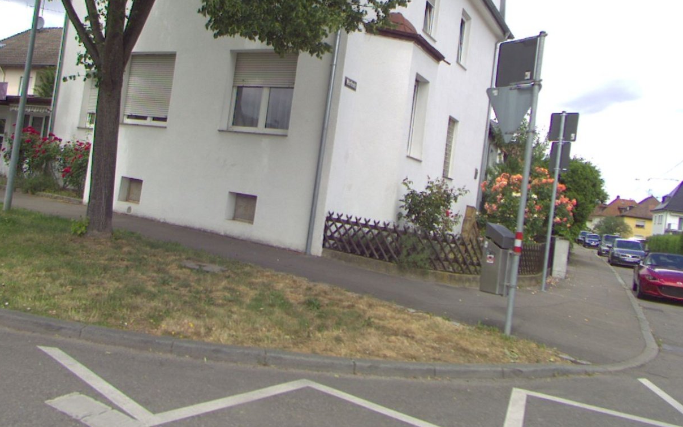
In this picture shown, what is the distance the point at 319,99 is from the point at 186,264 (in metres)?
4.37

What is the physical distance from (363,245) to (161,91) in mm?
6332

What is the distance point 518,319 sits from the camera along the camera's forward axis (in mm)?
8583

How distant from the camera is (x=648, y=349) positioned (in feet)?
27.5

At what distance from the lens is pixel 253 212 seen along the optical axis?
460 inches

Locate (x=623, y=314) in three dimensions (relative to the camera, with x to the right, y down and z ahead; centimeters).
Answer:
(525, 180, 1098)

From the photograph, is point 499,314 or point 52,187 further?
point 52,187

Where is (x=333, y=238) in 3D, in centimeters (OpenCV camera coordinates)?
(-17, 45, 1062)

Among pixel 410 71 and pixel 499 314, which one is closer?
pixel 499 314

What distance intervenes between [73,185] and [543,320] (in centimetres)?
1165

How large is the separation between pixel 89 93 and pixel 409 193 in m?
10.8

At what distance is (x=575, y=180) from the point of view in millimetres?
24139

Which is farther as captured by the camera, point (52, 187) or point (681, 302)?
point (681, 302)

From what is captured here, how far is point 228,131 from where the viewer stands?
461 inches

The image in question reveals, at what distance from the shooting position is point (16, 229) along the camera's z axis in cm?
851

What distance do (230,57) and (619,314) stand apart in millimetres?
9177

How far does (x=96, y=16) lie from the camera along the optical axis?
8017 mm

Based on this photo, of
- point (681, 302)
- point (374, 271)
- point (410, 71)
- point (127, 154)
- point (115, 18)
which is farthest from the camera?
point (681, 302)

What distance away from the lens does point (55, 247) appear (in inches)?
299

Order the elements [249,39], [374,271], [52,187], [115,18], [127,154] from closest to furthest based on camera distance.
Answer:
[249,39] < [115,18] < [374,271] < [127,154] < [52,187]

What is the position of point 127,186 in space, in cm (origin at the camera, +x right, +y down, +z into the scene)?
(-525, -62, 1328)

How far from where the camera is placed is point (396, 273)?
10.2 meters

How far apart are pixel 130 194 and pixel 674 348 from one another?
37.1 feet
